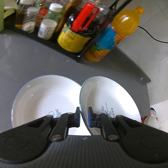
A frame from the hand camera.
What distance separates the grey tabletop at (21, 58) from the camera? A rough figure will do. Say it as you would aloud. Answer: two hundred forty-two millimetres
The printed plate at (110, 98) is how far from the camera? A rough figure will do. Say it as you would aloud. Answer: two hundred sixteen millimetres
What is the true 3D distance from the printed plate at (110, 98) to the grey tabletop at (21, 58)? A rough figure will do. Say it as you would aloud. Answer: two hundred seventy-eight millimetres
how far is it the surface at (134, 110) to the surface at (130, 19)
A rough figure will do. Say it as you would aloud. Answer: two hundred forty-eight millimetres
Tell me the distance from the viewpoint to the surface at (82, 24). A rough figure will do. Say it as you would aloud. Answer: two hundred twenty-six millimetres
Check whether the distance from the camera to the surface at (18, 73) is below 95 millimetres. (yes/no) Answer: no
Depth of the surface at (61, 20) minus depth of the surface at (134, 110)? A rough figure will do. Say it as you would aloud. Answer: fifty-seven millimetres
